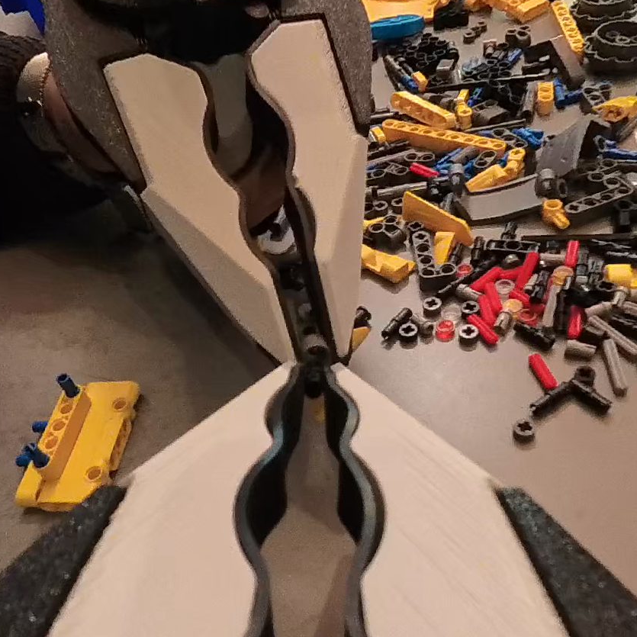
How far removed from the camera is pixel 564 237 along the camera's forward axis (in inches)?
10.72

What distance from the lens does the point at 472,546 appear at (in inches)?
3.16

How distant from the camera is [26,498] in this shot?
0.692 feet

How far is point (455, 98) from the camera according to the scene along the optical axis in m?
0.369

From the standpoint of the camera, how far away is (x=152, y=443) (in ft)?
0.758

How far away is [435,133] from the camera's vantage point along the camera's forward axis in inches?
13.66

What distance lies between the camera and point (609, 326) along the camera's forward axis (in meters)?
0.235

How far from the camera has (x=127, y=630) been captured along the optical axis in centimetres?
6.7

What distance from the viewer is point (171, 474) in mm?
95

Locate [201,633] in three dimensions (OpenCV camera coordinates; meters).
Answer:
(-0.014, 0.037, 0.067)
